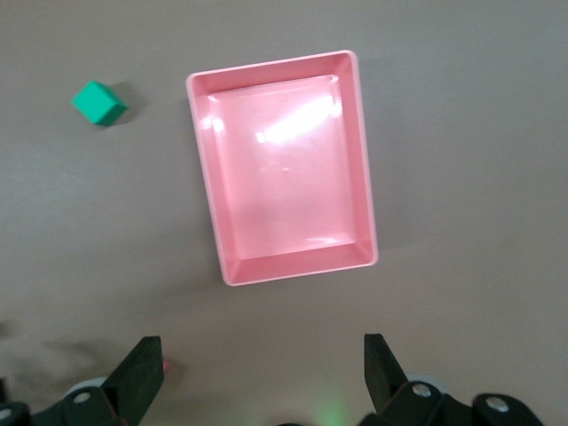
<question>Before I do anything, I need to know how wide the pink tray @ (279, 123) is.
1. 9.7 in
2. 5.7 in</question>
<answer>1.</answer>
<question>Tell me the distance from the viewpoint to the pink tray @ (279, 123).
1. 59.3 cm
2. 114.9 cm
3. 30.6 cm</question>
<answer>1.</answer>
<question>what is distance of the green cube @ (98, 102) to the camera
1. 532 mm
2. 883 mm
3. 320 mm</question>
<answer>1.</answer>
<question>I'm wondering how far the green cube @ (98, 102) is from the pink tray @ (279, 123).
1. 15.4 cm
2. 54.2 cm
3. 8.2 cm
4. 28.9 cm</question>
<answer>4.</answer>
